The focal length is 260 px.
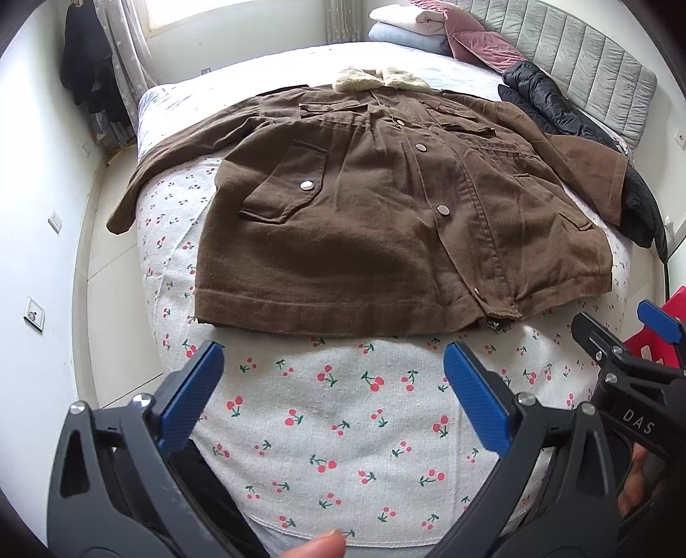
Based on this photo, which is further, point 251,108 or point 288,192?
point 251,108

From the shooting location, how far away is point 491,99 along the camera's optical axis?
0.591 meters

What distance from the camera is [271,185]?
0.273 meters

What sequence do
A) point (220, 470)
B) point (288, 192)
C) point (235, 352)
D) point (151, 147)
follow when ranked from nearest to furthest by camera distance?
point (220, 470)
point (235, 352)
point (288, 192)
point (151, 147)

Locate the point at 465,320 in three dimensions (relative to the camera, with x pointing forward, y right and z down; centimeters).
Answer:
(20.5, 11.0, 3.6)

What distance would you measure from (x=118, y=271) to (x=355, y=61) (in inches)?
52.11

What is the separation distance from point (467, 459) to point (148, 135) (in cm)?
87.9

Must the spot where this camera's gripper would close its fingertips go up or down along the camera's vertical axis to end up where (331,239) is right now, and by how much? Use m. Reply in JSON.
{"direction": "up", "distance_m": 0.068}

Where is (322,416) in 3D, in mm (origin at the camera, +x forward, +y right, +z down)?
(166, -9, 94)

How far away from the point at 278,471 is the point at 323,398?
62mm

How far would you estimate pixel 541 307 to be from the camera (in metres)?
0.212

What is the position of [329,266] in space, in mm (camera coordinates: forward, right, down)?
(222, -6, -10)

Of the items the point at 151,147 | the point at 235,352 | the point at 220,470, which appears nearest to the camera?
the point at 220,470

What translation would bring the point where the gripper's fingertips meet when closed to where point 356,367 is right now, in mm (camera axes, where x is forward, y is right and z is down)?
(59, 15, 30)

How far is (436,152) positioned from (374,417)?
12.91 inches

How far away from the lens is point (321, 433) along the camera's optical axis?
15.9 centimetres

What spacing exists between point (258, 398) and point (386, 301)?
12.4cm

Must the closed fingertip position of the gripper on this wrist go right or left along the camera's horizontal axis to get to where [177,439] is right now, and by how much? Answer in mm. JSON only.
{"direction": "left", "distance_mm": 51}

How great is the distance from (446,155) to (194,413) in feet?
1.248

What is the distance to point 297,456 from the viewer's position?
0.487 ft

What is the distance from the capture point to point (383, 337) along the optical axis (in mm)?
204

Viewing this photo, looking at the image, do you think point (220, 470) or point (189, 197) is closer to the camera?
point (220, 470)

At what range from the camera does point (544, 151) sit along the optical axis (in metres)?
0.369

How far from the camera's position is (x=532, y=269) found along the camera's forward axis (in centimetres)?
22.9

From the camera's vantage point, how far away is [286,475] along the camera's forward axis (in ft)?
0.458

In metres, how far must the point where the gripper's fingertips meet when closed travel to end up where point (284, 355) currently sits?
0.073

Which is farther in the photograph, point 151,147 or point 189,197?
point 151,147
